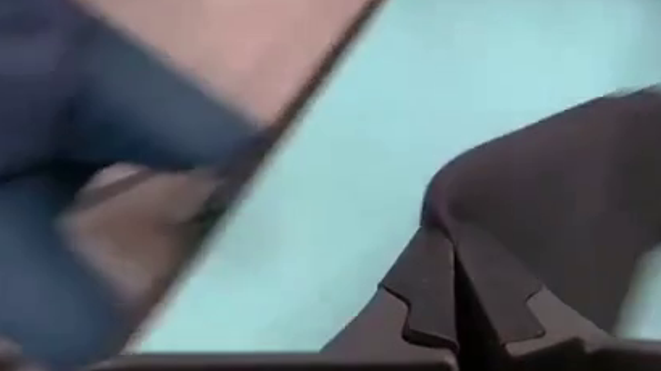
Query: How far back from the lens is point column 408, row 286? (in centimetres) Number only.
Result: 7.5
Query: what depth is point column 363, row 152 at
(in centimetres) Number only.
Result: 47.2
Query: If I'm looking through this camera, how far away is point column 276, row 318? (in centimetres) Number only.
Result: 39.8
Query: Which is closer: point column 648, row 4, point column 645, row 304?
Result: point column 645, row 304
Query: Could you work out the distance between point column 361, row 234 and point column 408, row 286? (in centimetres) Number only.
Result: 35.8
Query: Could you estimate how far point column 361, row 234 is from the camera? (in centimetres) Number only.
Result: 43.2
